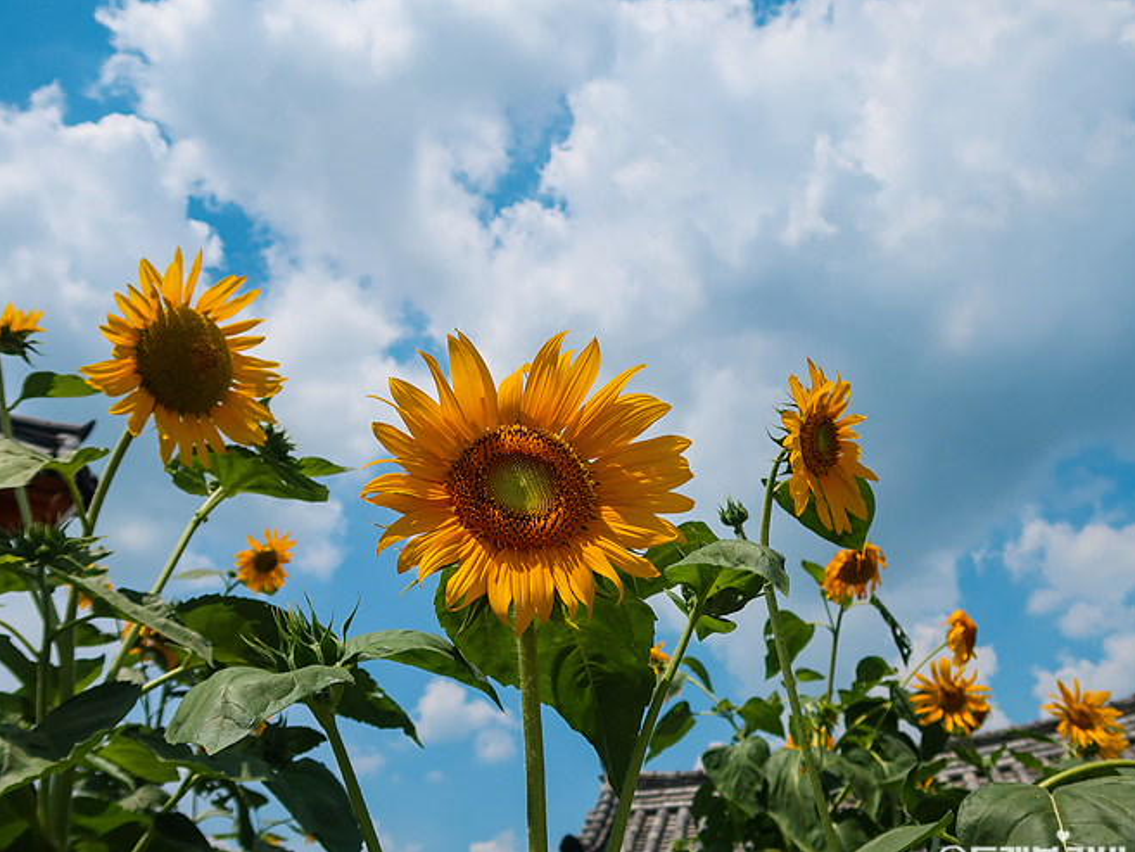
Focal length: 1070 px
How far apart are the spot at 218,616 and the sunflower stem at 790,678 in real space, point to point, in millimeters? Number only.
492
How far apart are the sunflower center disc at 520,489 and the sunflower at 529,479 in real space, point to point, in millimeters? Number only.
11
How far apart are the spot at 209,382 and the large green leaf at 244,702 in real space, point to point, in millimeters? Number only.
622
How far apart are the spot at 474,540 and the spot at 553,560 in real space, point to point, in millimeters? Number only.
53
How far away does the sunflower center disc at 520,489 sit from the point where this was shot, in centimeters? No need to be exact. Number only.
69
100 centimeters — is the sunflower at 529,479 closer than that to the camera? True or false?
True
